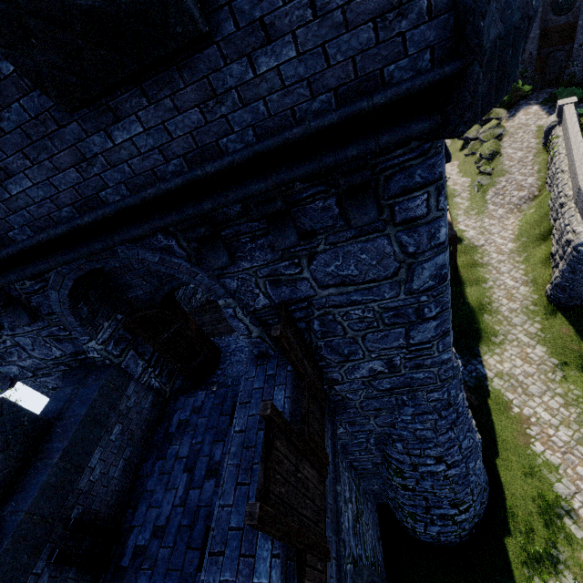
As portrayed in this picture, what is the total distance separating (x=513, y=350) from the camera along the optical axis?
576 inches

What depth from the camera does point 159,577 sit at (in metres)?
4.39

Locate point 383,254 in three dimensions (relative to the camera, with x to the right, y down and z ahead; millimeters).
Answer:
(1248, -503, 3973)

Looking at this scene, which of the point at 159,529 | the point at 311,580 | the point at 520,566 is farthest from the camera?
the point at 520,566

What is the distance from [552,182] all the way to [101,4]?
24752mm

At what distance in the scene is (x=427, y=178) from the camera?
331 centimetres

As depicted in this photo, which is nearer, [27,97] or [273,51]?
[273,51]

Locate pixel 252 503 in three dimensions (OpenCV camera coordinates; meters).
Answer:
(-0.34, 1.87, 2.57)

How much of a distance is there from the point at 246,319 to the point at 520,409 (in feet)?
46.4

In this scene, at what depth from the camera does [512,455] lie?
11.7 metres

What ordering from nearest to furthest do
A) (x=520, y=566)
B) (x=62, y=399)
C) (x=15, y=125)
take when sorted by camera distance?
(x=15, y=125), (x=62, y=399), (x=520, y=566)

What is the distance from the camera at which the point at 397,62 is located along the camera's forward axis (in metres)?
2.24

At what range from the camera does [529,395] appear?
13.0 metres

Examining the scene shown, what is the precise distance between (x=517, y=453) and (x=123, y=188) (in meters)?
15.8

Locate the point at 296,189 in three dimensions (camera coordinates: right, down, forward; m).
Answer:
(0.06, -1.20, 3.44)

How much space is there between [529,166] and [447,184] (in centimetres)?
595

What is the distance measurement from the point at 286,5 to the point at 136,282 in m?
5.38

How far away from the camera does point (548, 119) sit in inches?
861

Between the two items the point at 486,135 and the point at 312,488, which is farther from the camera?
the point at 486,135

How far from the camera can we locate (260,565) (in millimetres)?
3217

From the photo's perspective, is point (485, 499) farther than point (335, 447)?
Yes

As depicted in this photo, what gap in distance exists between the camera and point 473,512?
9.60 m

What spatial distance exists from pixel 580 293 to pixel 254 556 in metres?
17.9
